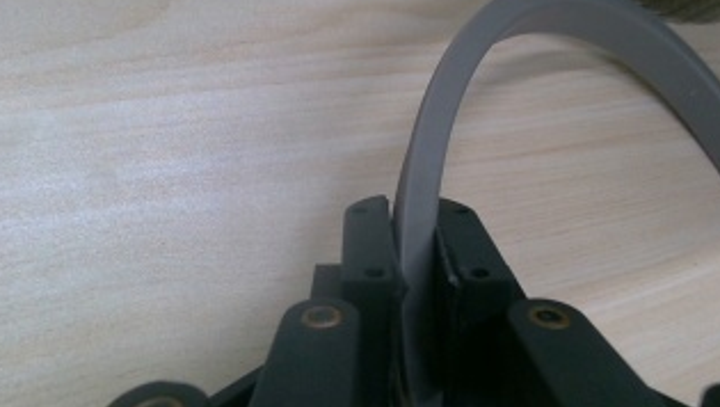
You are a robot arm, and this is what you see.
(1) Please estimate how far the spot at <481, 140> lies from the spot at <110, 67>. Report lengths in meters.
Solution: Approximately 0.108 meters.
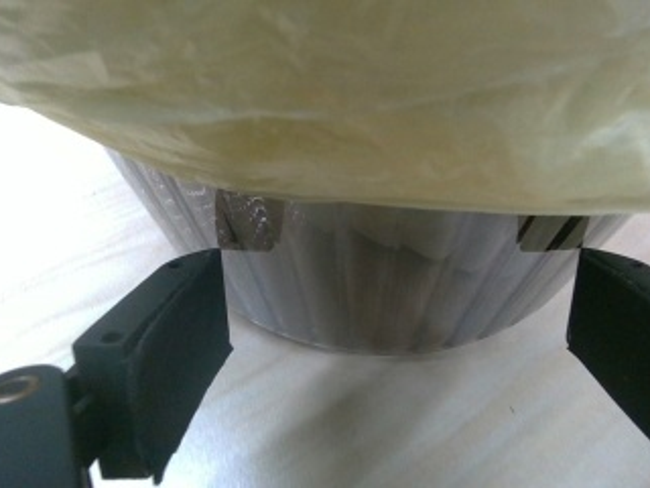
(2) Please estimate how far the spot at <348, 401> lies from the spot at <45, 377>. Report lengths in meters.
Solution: Approximately 0.085 meters.
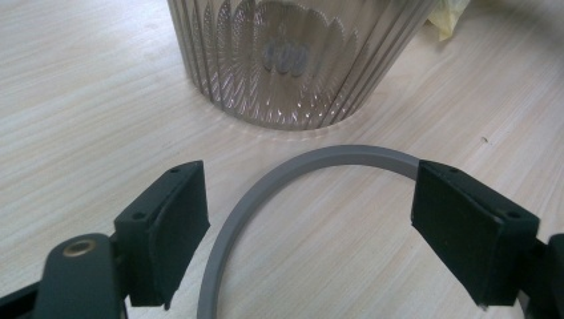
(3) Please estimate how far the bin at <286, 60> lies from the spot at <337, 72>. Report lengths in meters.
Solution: Approximately 0.032 meters.
